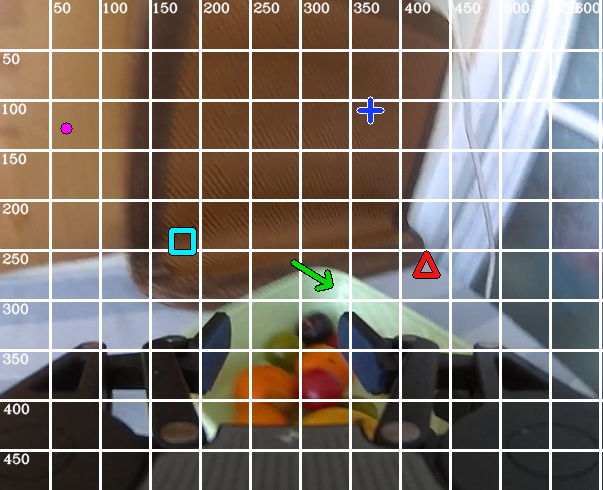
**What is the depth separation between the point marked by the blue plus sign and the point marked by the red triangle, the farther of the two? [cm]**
9.0 centimeters

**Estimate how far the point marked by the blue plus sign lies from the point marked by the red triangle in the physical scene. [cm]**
21.5 centimeters

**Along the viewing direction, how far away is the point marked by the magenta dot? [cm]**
24.3 centimeters

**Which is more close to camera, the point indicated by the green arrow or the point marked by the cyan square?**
The point indicated by the green arrow

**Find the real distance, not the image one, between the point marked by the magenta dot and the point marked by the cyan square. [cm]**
15.7 centimeters

